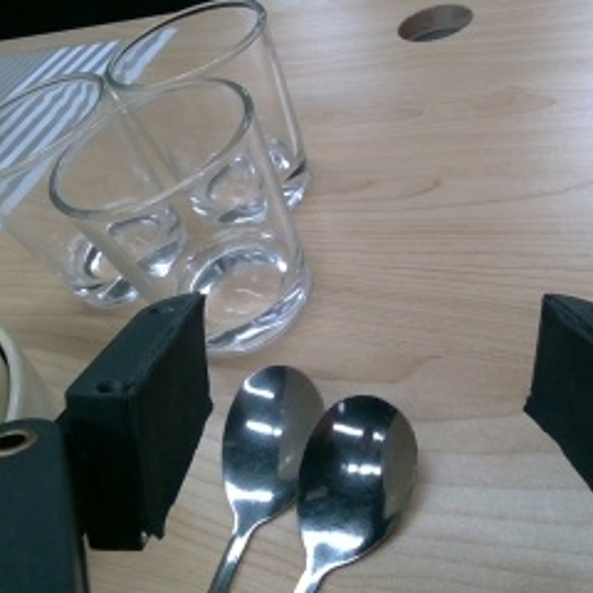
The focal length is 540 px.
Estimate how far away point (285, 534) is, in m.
0.168
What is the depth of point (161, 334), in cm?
8.4
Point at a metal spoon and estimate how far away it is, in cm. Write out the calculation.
Position in the image: (359, 455)
Opposite edges: (351, 558), (363, 396)
Apparent span = sqrt((363 - 351)^2 + (558 - 396)^2) = 162 px
Physical span ≈ 4.7 cm
Distance from the camera = focal length * physical span / apparent span = 540 * 4.7 / 162 = 15.7 cm
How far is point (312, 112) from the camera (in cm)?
32.4
